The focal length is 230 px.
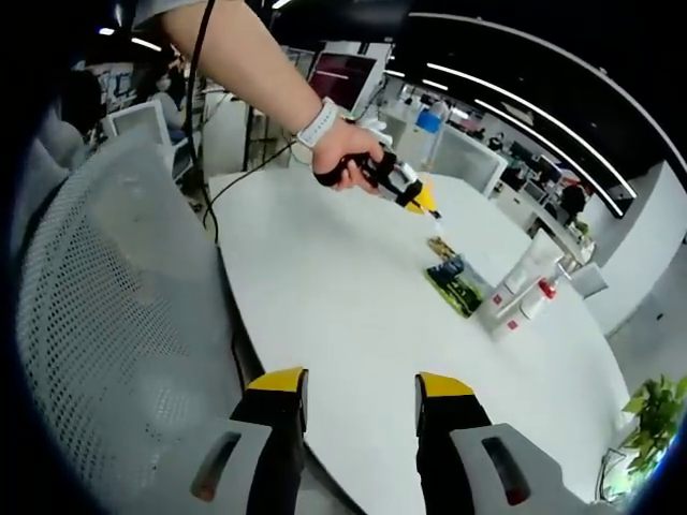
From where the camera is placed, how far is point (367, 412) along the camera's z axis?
206 millimetres

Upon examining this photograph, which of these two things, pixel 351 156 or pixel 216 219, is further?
pixel 216 219

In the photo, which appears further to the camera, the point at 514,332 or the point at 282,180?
the point at 282,180

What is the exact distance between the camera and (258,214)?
0.37 m

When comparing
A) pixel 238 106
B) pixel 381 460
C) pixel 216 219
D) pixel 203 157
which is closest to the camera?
pixel 381 460

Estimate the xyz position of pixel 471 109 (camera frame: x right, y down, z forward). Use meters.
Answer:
(2.711, -3.767, 3.910)

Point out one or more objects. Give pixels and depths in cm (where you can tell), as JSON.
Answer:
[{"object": "white mesh chair", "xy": [107, 322]}, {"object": "red cap", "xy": [547, 288], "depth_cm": 26.9}, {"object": "white round table", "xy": [354, 279], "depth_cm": 33.4}, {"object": "small gold sachet", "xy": [438, 248], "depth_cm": 46.5}, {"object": "cable", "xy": [242, 177]}, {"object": "green-and-dark flat packet", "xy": [456, 285], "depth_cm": 39.0}]

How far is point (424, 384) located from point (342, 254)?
288 mm

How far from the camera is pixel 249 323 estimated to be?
236 millimetres

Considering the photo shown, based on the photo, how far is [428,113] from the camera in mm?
2376

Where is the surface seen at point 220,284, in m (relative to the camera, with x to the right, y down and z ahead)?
(-0.185, 0.022, 0.267)

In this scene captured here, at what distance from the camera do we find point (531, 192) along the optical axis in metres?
2.46

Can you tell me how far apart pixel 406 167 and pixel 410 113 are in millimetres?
3102

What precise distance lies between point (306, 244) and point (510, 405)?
42.2 centimetres

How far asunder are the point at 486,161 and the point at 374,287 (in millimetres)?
1103

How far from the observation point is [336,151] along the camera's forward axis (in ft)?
0.87

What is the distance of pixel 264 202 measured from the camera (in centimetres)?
39.9

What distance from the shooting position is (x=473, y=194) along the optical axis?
928 mm
